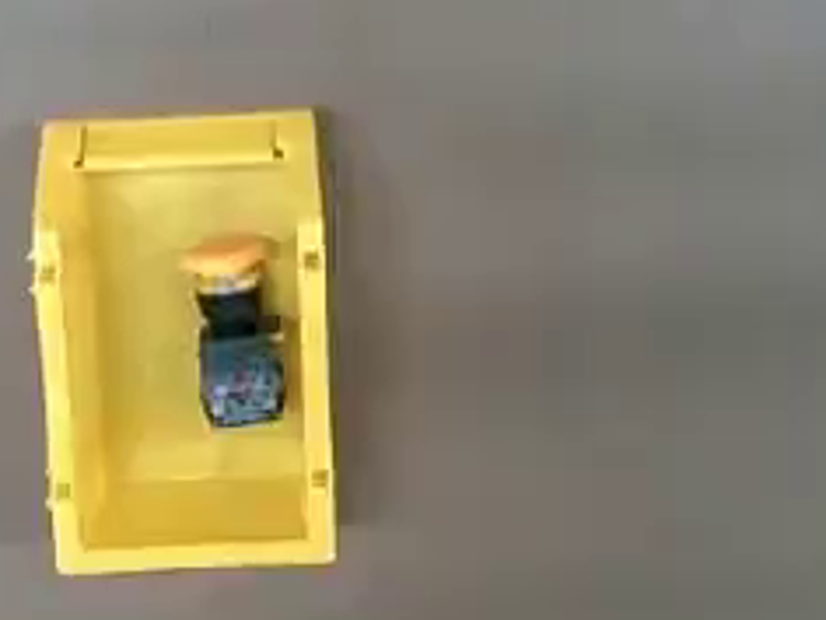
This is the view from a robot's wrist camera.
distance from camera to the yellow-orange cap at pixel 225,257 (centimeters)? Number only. 58.7
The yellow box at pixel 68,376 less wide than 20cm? Yes.
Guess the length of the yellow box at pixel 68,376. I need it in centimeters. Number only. 18.6
